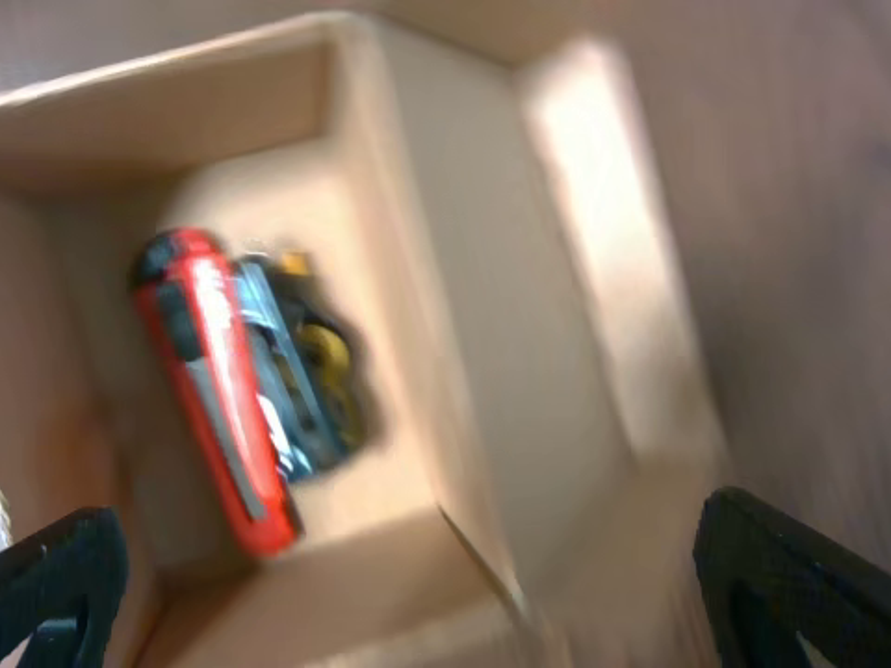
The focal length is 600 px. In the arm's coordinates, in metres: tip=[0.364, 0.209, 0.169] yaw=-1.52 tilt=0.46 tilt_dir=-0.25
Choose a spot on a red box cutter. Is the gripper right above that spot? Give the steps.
Red box cutter: pixel (180, 279)
Where the gripper would land: (334, 419)
Error right in the picture: about -0.063 m
Error up in the picture: about 0.058 m
Picture right, in the arm's axes = (cos(yaw), sin(yaw)) = (cos(-1.52), sin(-1.52)) = (0.051, -0.999)
Picture up, in the arm's axes = (-sin(yaw), cos(yaw)) = (0.999, 0.051)
Move = error right * picture right + error up * picture up = -0.063 * (0.051, -0.999) + 0.058 * (0.999, 0.051) = (0.055, 0.066) m
New position = tip + move = (0.364, 0.209) + (0.055, 0.066) = (0.419, 0.275) m
Distance to move = sqrt(0.055^2 + 0.066^2) = 0.086 m
Lined up (within 0.02 m)? 0.086 >= 0.02, so no
